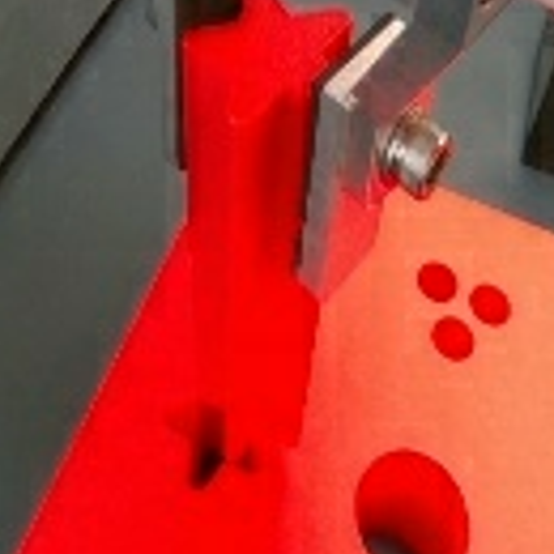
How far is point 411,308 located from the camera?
24.9 centimetres

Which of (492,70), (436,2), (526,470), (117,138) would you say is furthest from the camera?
(492,70)

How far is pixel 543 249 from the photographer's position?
268mm

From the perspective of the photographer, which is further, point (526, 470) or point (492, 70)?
point (492, 70)

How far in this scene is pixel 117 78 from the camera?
37.7 centimetres

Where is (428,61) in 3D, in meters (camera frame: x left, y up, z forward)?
(-0.025, 0.026, 0.113)

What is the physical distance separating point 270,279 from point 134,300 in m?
0.173

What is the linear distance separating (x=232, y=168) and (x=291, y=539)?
111 millimetres

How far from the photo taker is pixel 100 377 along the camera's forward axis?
283 mm

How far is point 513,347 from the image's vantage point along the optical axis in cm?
24.4

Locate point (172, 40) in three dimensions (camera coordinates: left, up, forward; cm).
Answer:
(2.0, 3.3, 12.6)

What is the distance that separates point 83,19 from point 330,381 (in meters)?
0.249

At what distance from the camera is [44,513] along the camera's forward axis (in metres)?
0.201

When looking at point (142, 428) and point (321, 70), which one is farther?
point (142, 428)

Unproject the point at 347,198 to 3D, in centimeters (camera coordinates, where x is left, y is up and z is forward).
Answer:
(-1.2, 1.0, 12.0)

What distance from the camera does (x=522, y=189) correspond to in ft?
1.172

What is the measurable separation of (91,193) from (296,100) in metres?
0.234

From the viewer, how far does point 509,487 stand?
0.217m

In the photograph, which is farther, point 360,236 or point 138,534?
point 138,534

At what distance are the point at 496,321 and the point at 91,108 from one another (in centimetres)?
22.8

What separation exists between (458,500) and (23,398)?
0.177m

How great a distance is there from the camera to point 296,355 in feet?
0.542

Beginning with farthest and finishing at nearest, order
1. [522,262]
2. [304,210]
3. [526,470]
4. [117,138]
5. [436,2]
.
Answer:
[117,138], [522,262], [526,470], [304,210], [436,2]
